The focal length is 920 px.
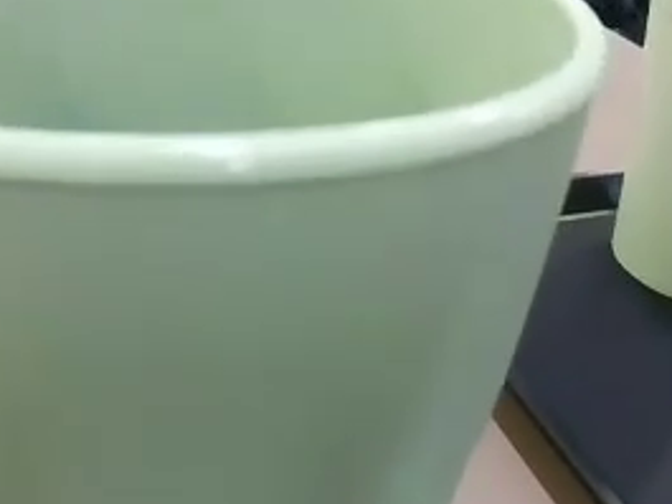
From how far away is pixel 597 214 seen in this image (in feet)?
1.27

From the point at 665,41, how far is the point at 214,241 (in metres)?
0.29

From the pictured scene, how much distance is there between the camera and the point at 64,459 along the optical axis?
58mm

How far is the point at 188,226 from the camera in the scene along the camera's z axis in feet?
0.16

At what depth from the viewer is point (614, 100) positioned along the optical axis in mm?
524

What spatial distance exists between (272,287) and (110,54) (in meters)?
0.07

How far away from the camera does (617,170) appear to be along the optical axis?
436mm

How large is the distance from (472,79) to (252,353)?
53 millimetres

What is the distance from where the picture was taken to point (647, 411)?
27.8 centimetres

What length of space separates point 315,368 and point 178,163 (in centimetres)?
1.7

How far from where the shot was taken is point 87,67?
0.352ft

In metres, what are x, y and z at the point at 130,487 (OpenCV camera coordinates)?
(-0.014, 0.016, 0.059)

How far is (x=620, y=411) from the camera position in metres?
0.28

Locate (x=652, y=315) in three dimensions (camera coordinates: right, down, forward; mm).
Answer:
(117, 23, 325)

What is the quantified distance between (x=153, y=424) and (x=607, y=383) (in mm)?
255

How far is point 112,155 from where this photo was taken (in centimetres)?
4.7

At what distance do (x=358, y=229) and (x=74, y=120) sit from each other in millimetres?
67

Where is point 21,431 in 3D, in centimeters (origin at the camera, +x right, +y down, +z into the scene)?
(-2.0, 1.2, 5.7)
